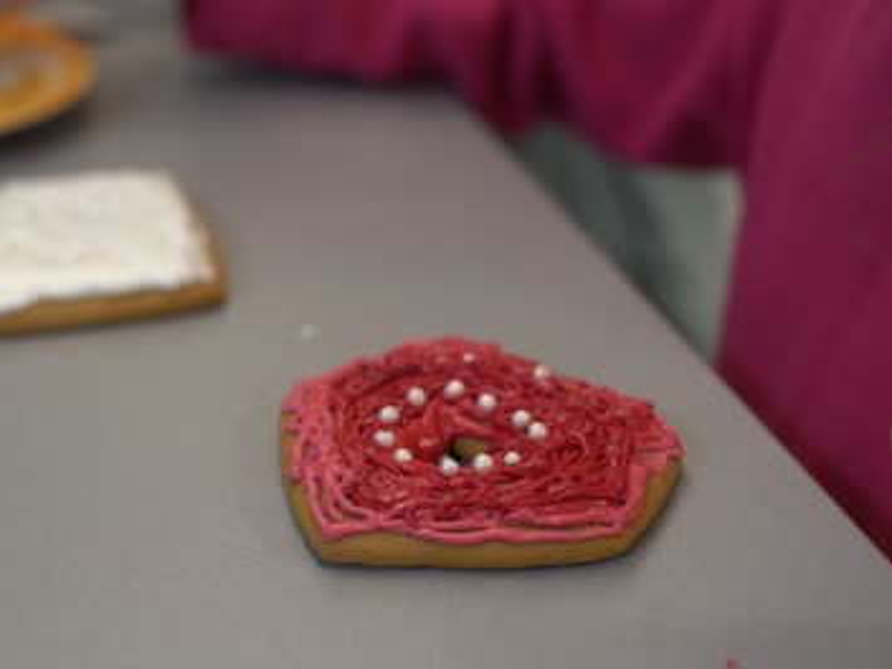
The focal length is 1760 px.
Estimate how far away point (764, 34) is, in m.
0.547
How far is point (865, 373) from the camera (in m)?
0.476
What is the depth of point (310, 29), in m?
0.664
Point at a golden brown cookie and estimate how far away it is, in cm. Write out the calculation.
Position in the image: (472, 459)
Endpoints: (285, 454), (675, 475)
Size in the image = √((675 - 285)² + (475 - 454)²) = 391 px
Real size ≈ 9.2 cm
Distance from the camera = focal length · real size / size in the image = 1760 · 9.2 / 391 = 41.4 cm
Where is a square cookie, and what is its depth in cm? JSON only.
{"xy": [67, 254], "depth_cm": 49.8}
